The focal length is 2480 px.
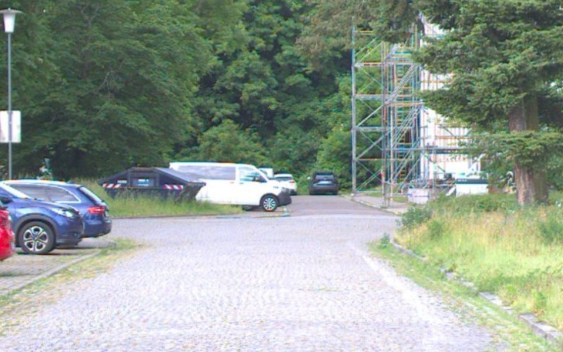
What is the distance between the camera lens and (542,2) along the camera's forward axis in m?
59.2

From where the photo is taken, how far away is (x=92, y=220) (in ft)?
159

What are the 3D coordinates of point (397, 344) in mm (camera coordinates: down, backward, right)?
(1512, -22309, 1043)

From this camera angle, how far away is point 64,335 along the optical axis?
2429 centimetres

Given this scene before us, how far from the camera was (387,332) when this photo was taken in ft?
78.6

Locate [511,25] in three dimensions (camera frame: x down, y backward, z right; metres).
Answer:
(-3.61, -59.71, 5.55)

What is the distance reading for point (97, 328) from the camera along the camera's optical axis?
25.1 metres

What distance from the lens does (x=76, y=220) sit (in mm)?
48257

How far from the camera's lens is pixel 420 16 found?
203 feet

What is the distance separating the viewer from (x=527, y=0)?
59.0 metres

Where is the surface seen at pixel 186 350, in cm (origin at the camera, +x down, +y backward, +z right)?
(151, -2154, -83)

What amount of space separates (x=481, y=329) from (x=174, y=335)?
3.20 meters

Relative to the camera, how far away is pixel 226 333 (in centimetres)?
2361
